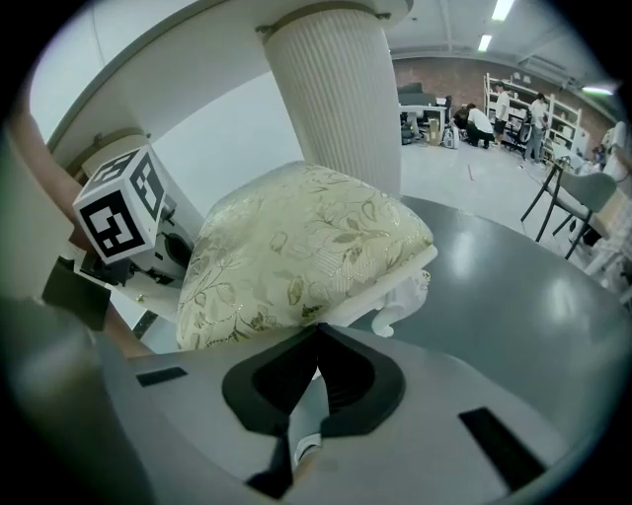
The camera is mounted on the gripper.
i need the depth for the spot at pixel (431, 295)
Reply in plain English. Roughly 410 mm.
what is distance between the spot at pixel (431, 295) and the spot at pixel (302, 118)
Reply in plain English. 636 mm or so.
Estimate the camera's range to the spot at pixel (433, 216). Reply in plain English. Maybe 617 mm.
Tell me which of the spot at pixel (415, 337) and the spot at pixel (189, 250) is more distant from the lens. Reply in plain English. The spot at pixel (415, 337), I'd say.
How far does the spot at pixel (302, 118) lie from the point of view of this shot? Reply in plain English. Somewhere near 297 mm.
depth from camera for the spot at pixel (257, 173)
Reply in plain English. I'd estimate 1058 mm.
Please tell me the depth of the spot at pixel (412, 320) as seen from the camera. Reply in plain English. I'd estimate 385 mm.
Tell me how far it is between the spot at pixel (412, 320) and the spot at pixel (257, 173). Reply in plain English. It comes to 1324 mm.
